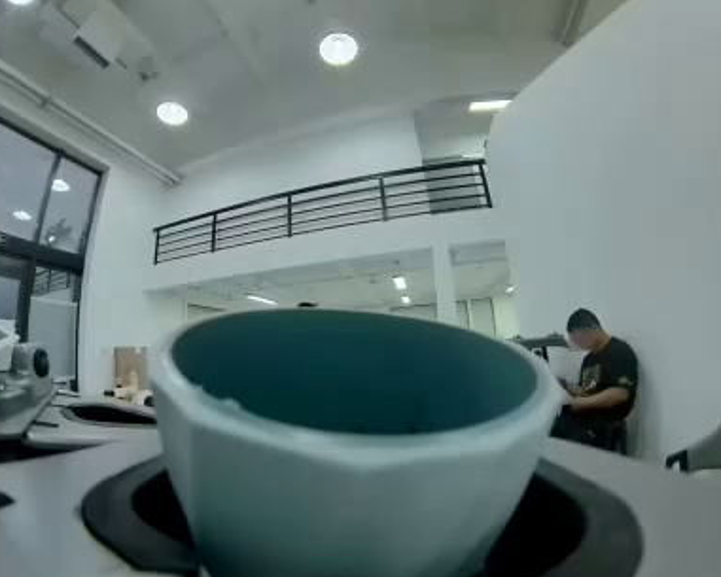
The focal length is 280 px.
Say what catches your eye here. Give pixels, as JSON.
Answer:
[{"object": "cup", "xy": [349, 458]}]

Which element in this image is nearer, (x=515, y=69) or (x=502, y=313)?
(x=515, y=69)

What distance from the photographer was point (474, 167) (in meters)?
3.888

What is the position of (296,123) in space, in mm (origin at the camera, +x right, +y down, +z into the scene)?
(-1107, -2919, 4578)

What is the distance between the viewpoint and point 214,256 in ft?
14.761

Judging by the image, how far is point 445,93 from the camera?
3.976m

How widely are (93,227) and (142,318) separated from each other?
1.908m

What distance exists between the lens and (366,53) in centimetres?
365.8

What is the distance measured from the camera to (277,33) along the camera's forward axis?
3227mm

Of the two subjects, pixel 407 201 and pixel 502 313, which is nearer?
pixel 407 201

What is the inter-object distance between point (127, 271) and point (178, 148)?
2.616m

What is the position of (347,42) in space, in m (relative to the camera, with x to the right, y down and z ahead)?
(-0.133, -3.284, 3.133)

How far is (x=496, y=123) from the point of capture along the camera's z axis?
118.94 inches

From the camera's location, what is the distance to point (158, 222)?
5.031m

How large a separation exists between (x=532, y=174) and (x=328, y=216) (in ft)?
9.159

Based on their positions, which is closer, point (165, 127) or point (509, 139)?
point (509, 139)

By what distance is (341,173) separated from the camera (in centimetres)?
433.1

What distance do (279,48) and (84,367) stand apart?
5872 mm
